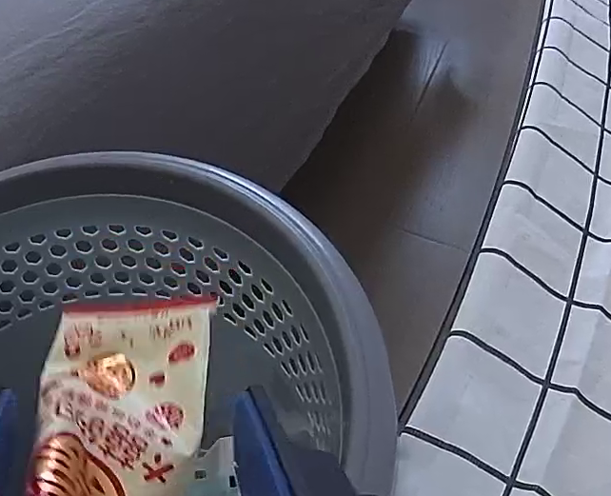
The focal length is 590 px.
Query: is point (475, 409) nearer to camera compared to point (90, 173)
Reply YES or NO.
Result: YES
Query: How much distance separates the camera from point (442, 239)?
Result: Approximately 88.4 centimeters
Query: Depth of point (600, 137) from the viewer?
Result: Approximately 27.7 centimeters
